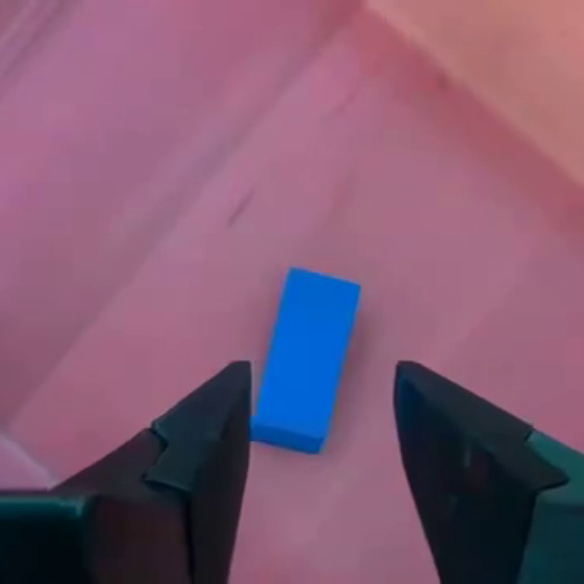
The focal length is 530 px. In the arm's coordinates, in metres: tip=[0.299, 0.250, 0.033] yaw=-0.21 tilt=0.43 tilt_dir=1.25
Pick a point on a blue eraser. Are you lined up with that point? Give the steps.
Blue eraser: pixel (322, 297)
Going straight down, the gripper lands at: (316, 376)
Gap right in the picture ≈ 0.001 m
Gap up in the picture ≈ 0.022 m
Picture right, in the arm's axes = (cos(yaw), sin(yaw)) = (cos(-0.21), sin(-0.21)) = (0.978, -0.208)
Picture up, in the arm's axes = (-sin(yaw), cos(yaw)) = (0.208, 0.978)
Move = gap right × picture right + gap up × picture up = 0.001 × (0.978, -0.208) + 0.022 × (0.208, 0.978) = (0.006, 0.021) m
New position = tip + move = (0.299, 0.250) + (0.006, 0.021) = (0.305, 0.271) m
Length of the move = √(0.006² + 0.021²) = 0.022 m
Lined up (within 0.02 m)? 0.022 ≥ 0.02, so no
